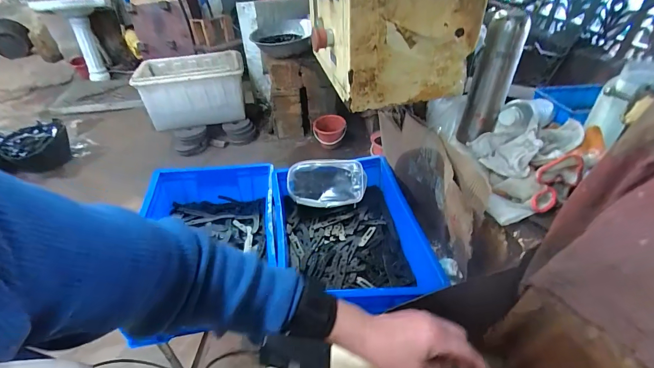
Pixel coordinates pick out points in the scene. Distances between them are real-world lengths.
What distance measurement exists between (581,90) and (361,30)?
2.307ft

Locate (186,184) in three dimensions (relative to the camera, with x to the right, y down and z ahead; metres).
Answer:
(-0.375, 0.002, 0.880)

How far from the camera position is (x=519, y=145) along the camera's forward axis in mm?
518

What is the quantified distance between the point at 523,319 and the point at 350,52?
17.73 inches

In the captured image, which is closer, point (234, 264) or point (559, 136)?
point (234, 264)

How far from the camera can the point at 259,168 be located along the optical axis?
891mm

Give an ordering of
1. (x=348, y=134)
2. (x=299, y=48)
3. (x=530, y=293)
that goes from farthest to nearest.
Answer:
(x=348, y=134)
(x=299, y=48)
(x=530, y=293)

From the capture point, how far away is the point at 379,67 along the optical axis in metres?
0.476

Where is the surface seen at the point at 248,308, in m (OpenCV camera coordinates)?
(-0.079, 0.125, 0.331)

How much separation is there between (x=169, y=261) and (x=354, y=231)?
1.761 feet

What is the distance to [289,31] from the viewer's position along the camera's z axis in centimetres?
231.3

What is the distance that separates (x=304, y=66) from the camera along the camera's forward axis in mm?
2135

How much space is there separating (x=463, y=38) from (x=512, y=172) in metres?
0.224

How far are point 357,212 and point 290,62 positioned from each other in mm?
1583

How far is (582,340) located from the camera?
380 millimetres

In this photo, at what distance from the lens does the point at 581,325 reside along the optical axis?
1.232 feet

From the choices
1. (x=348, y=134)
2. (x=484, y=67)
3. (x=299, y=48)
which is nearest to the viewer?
(x=484, y=67)

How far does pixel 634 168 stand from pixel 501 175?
0.179m

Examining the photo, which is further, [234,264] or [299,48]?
[299,48]

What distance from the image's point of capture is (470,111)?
0.638m

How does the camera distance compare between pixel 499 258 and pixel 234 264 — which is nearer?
pixel 234 264

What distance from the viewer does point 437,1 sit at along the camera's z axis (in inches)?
17.68

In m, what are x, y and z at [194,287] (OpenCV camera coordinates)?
(-0.127, 0.099, 0.316)
